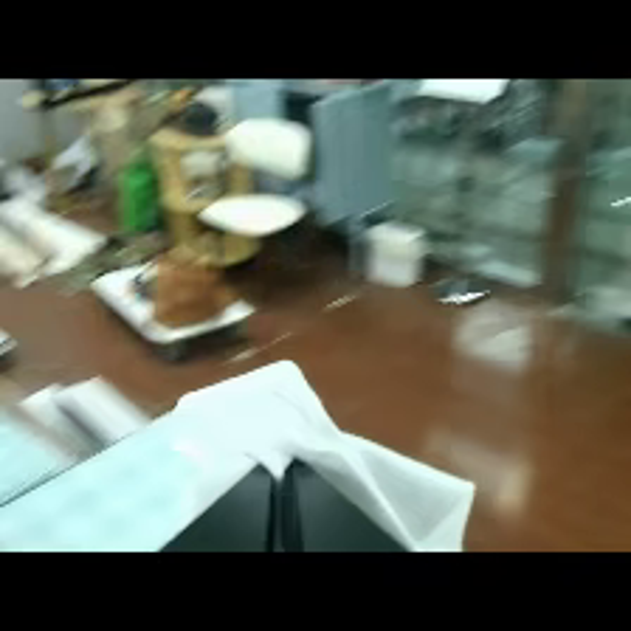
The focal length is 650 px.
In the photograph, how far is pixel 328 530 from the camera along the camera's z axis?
142 mm
